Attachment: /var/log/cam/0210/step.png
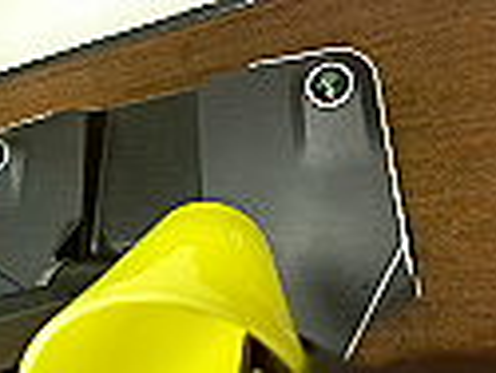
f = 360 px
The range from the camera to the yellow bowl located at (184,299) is 0.081 m.
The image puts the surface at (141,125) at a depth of 0.569 m.
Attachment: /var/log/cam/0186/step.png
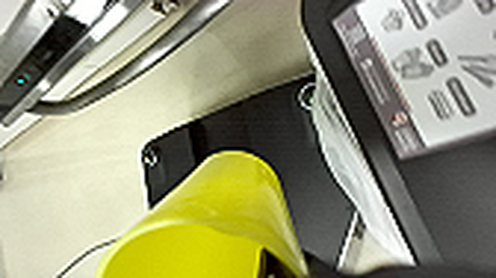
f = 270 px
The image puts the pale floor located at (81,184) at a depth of 1.630 m.
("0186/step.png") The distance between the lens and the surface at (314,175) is 0.555 m.
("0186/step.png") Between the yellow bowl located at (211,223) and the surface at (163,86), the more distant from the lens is the surface at (163,86).
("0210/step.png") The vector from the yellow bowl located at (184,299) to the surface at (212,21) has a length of 0.711 m.
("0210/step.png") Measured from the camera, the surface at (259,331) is 0.082 m away.
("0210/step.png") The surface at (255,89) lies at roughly 0.472 m from the camera.
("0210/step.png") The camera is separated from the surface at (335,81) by 0.430 m.
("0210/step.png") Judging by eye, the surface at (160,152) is 0.540 m from the camera.
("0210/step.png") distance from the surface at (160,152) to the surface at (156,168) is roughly 0.026 m
